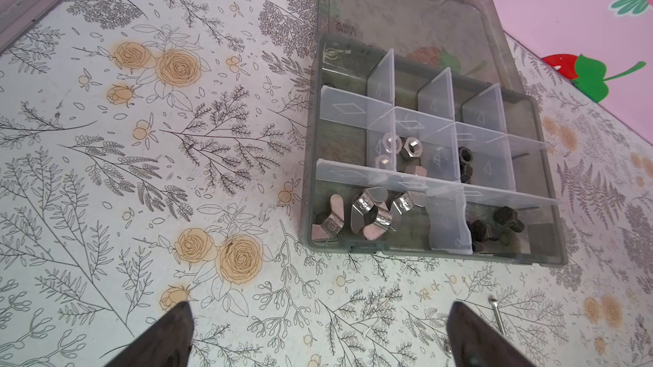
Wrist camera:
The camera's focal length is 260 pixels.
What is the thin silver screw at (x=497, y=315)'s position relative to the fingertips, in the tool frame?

The move is 19.5cm to the right, 18.5cm down and 12.6cm forward.

